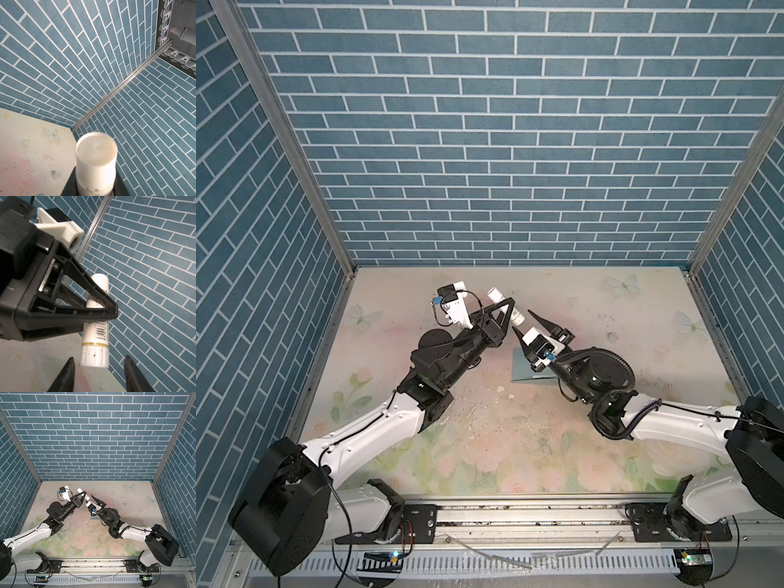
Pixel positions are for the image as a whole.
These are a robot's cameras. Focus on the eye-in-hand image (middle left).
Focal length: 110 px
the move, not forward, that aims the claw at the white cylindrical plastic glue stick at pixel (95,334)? left by 0.1 centimetres, up by 1.9 centimetres
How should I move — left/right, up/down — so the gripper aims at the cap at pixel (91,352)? left by 0.4 centimetres, up by 1.1 centimetres
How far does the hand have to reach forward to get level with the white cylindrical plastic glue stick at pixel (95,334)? 1.0 centimetres
